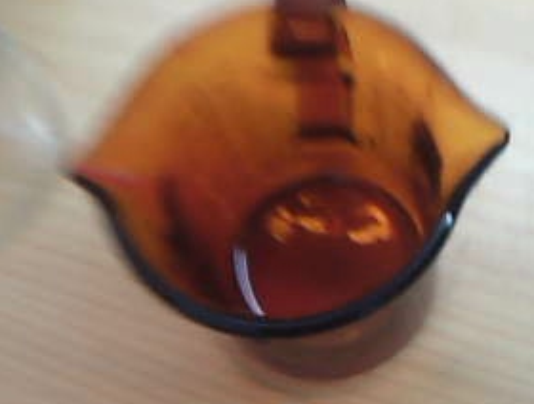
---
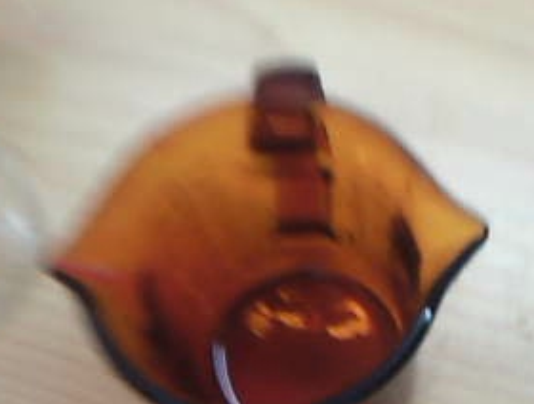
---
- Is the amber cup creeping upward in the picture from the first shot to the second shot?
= no
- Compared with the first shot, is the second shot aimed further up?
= yes
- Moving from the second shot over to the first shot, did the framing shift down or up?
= down
